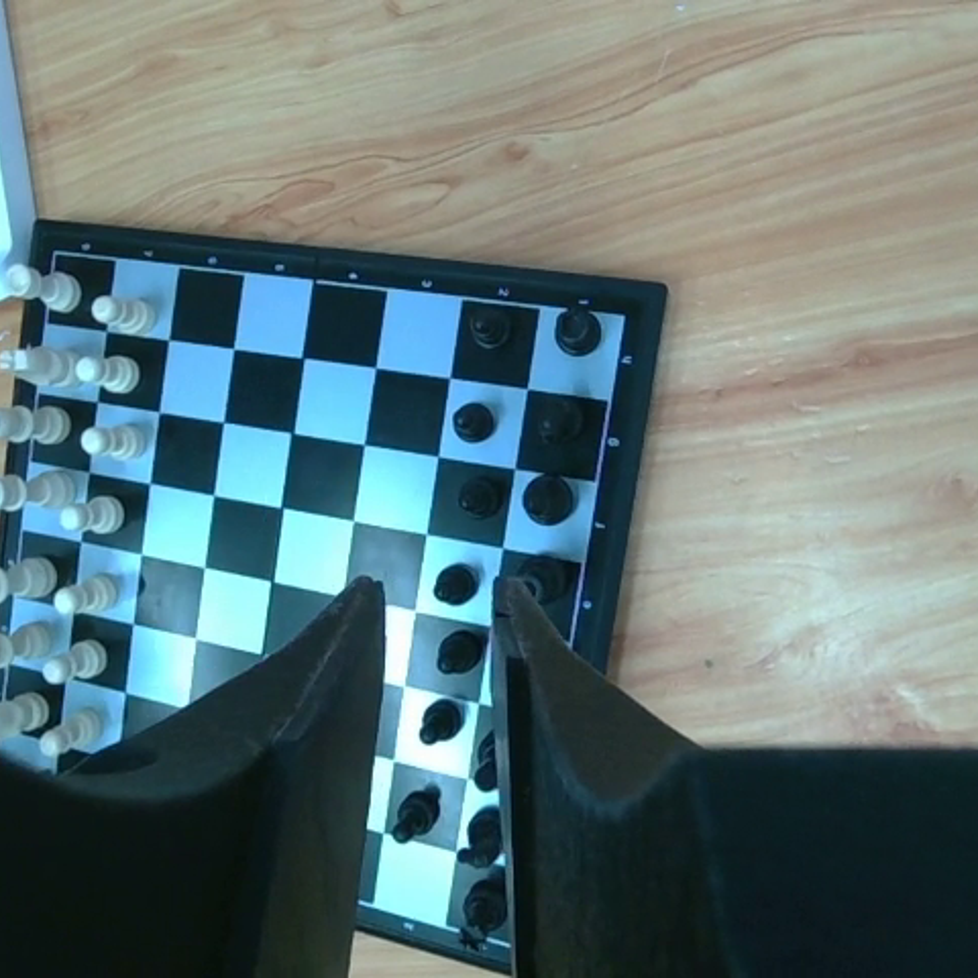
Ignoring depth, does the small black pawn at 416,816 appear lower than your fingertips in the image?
Yes.
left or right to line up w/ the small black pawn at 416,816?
That's left.
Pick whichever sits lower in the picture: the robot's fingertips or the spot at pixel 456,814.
The spot at pixel 456,814 is lower in the picture.
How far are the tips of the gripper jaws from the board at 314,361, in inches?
My estimate: 9.2 inches.
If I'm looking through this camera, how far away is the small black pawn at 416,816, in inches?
Looks like 13.8 inches.
